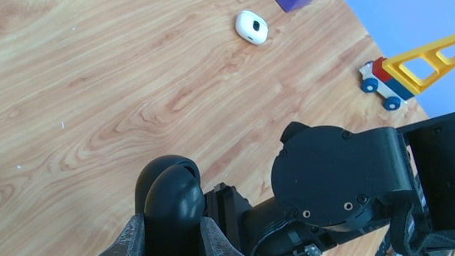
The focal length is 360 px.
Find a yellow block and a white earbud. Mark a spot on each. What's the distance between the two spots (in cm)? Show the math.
Yellow block: pixel (443, 64), depth ~ 59.3 cm
White earbud: pixel (252, 28), depth ~ 54.0 cm
Gap in the image plane ~ 33.3 cm
Depth gap = 59.3 - 54.0 = 5.3 cm
Distance = sqrt(gap in the image plane**2 + depth gap**2) = sqrt(33.3**2 + 5.3**2) = 33.7 cm
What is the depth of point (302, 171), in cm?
20.2
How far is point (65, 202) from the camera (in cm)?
35.5
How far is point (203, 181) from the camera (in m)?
0.44
